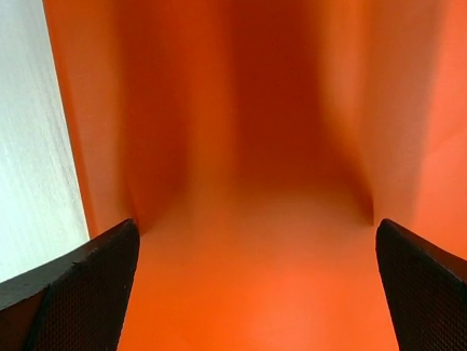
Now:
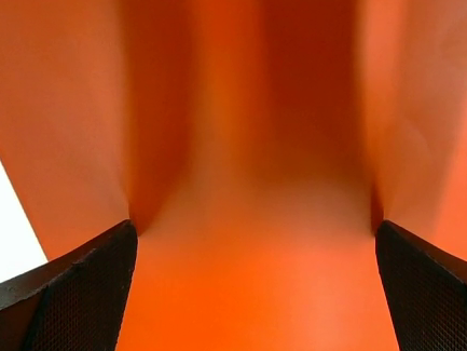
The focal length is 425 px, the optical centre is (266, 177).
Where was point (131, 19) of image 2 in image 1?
[234, 21]
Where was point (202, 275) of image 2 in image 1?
[253, 278]
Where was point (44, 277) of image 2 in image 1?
on the gripper
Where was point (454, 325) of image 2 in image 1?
on the gripper
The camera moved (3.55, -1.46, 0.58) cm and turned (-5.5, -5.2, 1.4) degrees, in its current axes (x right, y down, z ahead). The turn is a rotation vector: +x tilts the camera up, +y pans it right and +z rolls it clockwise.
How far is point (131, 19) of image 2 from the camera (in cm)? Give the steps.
Match in image 1: (234, 21)
Lens distortion: small
With the camera's turn undone = (234, 21) rotated by (5.5, 5.2, -1.4) degrees = (268, -26)
Disparity in x = 268 - 131 = 137 px
Pixels from centre = 268 - 266 = 2 px
Depth = (focal length * move right - pixels from centre * move ahead) / disparity = (425 * 3.55 - 2 * 0.58) / 137 = (1508.75 - 1.16) / 137 = 1507.59 / 137 = 11.0 cm
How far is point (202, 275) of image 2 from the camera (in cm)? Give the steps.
Match in image 1: (253, 278)
Lens distortion: small
With the camera's turn undone = (253, 278) rotated by (5.5, 5.2, -1.4) degrees = (293, 236)
Disparity in x = 293 - 202 = 91 px
Pixels from centre = 293 - 266 = 27 px
Depth = (focal length * move right - pixels from centre * move ahead) / disparity = (425 * 3.55 - 27 * 0.58) / 91 = (1508.75 - 15.66) / 91 = 1493.09 / 91 = 16.4 cm
